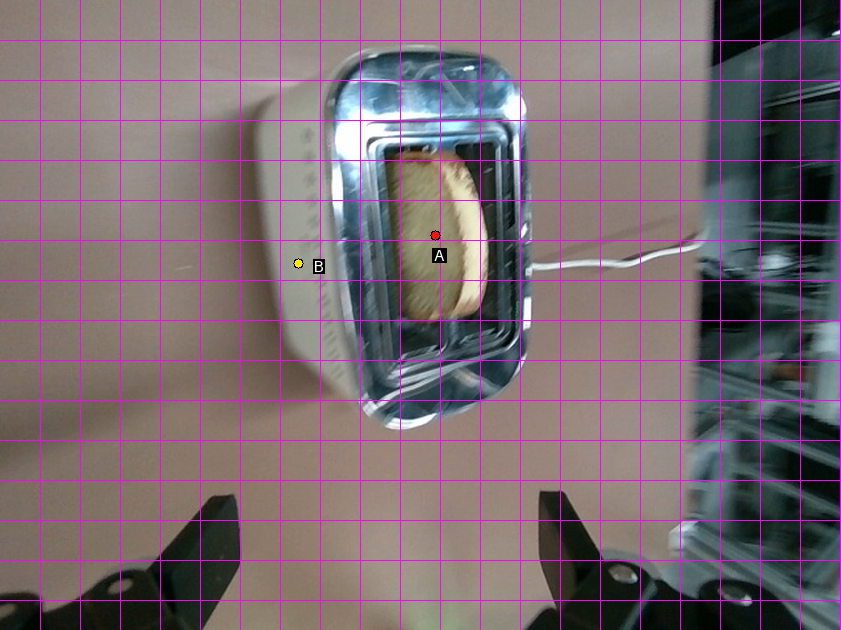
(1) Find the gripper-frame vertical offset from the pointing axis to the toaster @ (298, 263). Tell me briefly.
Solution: About 7.4 cm up.
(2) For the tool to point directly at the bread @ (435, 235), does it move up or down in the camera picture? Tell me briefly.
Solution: It has to go up to point at the bread @ (435, 235).
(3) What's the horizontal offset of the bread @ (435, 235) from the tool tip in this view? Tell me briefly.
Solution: Something like 1.9 cm right.
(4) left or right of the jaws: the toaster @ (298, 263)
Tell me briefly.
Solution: From what I can see, left.
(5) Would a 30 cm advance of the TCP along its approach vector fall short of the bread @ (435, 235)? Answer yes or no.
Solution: no
